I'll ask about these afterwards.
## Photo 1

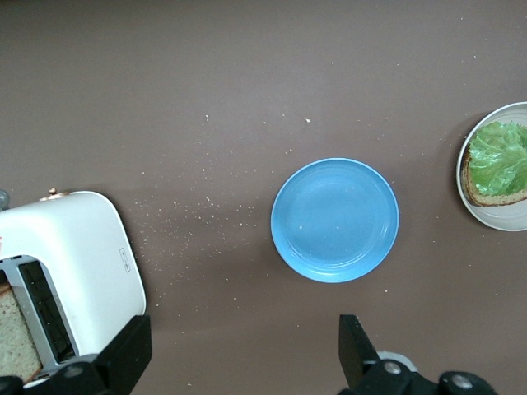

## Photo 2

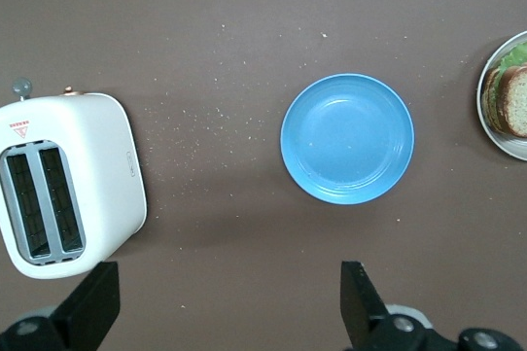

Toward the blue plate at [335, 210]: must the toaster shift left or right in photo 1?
Right.

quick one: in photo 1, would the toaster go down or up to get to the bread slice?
Down.

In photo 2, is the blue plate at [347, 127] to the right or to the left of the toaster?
Right.

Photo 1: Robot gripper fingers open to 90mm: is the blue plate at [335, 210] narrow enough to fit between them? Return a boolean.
False

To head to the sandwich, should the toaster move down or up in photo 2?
Up.

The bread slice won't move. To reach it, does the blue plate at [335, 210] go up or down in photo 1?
Down.

